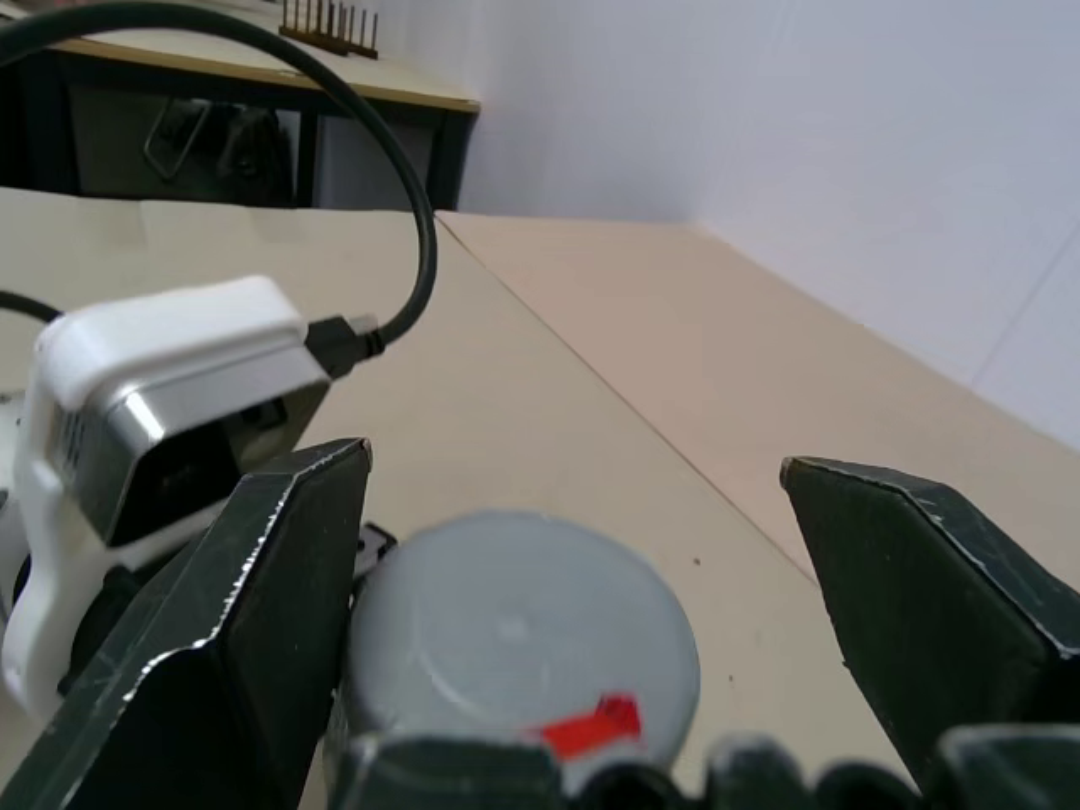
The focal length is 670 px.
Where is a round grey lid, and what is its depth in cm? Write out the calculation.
Location: (503, 620)
Edge pixels: (354, 612), (696, 651)
Span in pixels = sqrt((696 - 354)^2 + (651 - 612)^2) = 344 px
Real span: about 4.6 cm
Depth = focal length * real span / span in pixels = 670 * 4.6 / 344 = 9.0 cm
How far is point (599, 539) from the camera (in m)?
0.10
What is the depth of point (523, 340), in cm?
50.7
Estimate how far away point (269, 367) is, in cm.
12.9
